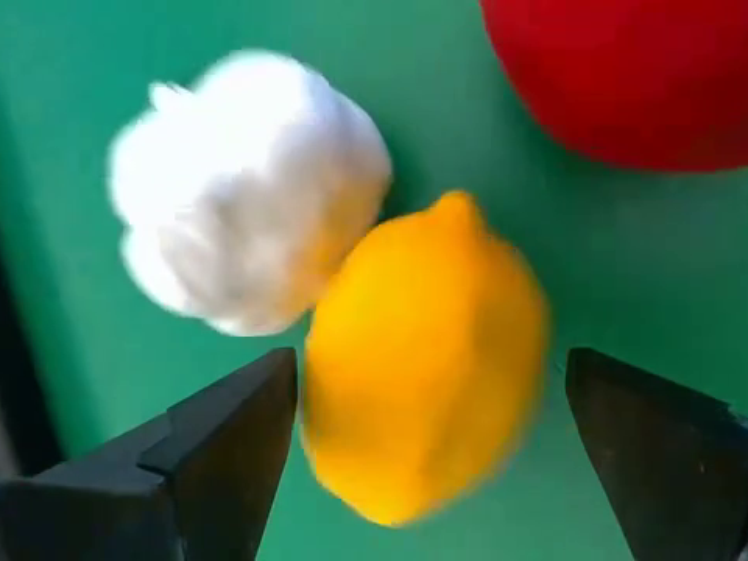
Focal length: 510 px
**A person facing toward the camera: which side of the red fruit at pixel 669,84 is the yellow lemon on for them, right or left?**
Right

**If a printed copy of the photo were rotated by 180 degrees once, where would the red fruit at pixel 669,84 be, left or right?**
Left

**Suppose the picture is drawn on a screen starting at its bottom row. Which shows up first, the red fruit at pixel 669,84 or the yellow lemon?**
The yellow lemon

